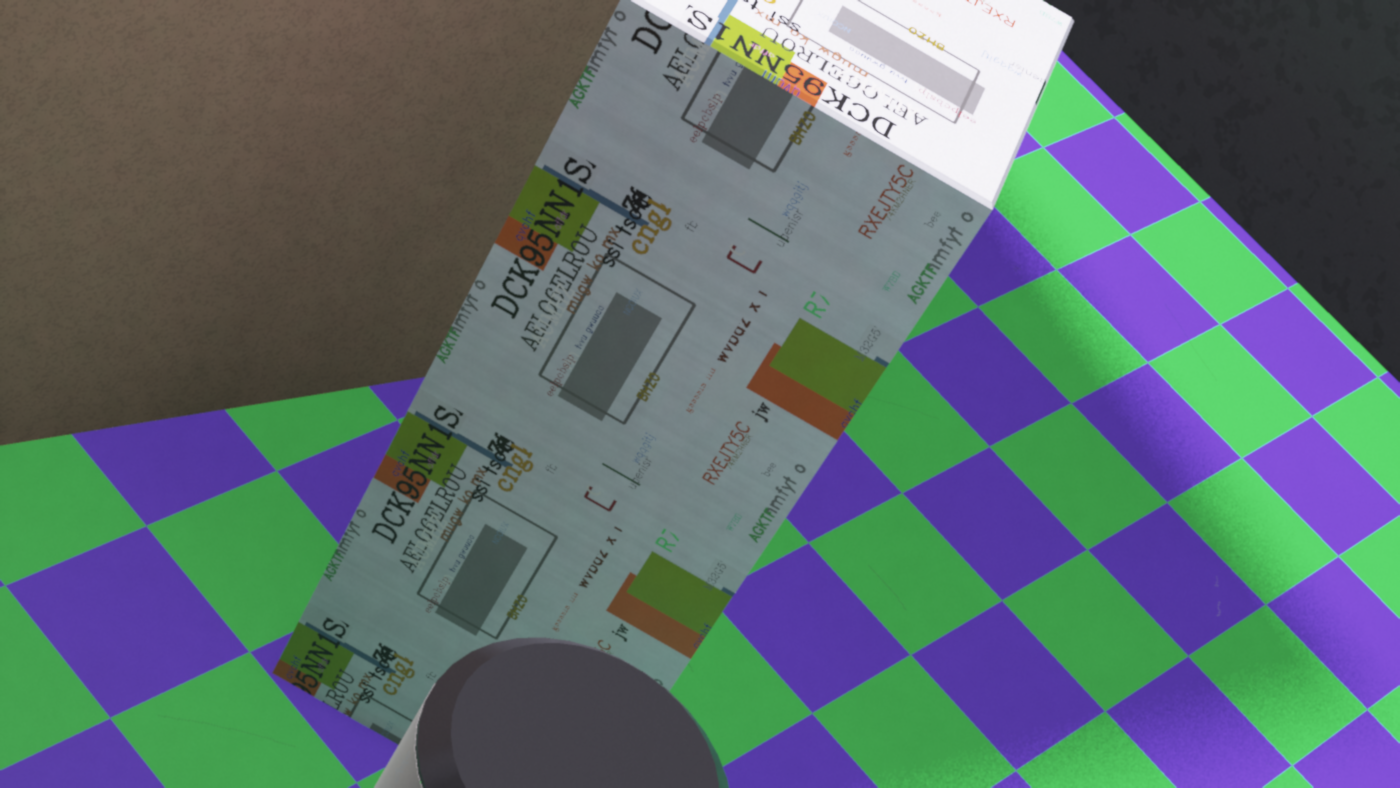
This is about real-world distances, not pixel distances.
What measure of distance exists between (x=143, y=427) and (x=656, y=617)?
5.56 inches

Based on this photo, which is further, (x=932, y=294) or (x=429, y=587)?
(x=429, y=587)

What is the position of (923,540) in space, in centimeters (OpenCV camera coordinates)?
(5.5, 3.6, 73.5)

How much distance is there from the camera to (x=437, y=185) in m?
0.643

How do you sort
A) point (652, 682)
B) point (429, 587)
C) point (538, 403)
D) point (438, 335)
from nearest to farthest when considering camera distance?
point (652, 682), point (538, 403), point (429, 587), point (438, 335)

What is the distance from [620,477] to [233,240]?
111mm

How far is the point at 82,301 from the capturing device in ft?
2.004

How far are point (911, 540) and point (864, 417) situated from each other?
3.9cm

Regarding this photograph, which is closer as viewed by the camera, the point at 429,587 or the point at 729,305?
the point at 729,305

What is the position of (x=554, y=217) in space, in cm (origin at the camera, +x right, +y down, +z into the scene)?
(-2.6, -3.1, 53.0)

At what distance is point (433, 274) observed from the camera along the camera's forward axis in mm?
669

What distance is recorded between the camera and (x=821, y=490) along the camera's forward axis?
73.2 cm

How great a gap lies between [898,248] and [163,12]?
0.482ft

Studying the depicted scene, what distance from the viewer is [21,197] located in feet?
1.886

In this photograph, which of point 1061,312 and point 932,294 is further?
point 1061,312

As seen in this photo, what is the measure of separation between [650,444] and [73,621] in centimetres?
13.8

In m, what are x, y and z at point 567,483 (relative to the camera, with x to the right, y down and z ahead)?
(-0.025, 0.017, 0.567)

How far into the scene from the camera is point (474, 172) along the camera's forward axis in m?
0.646

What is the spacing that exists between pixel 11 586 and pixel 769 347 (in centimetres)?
18.0

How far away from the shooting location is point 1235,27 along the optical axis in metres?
0.935

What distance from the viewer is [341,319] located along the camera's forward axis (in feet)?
2.181

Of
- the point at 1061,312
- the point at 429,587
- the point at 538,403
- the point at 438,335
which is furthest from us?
the point at 1061,312

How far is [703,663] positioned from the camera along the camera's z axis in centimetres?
67.8
